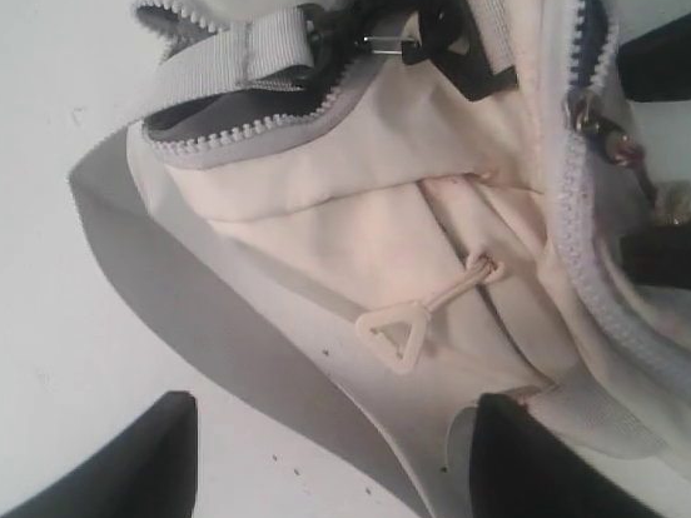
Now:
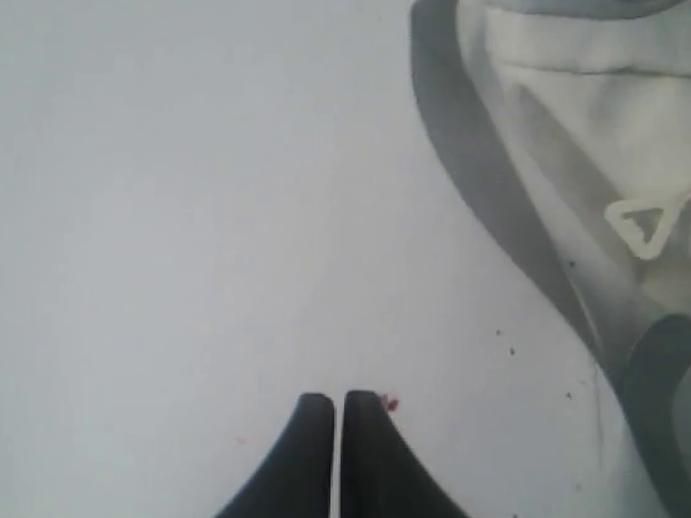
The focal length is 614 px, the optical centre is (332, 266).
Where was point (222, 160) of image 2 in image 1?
out of view
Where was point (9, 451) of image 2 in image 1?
out of view
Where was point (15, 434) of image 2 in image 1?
out of view
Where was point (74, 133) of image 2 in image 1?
out of view
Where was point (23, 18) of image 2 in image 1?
out of view
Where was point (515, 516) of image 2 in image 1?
out of view
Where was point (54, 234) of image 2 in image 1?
out of view
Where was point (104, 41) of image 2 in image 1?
out of view
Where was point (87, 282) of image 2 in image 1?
out of view
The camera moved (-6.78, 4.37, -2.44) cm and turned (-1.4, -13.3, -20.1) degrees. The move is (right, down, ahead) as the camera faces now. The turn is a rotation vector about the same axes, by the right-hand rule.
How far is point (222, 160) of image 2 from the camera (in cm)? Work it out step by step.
Match in image 1: out of view, so can't triangulate
Depth by eye ≈ 29.5 cm
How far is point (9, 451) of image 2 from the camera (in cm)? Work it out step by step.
Match in image 1: out of view, so can't triangulate
Depth by eye ≈ 28.3 cm
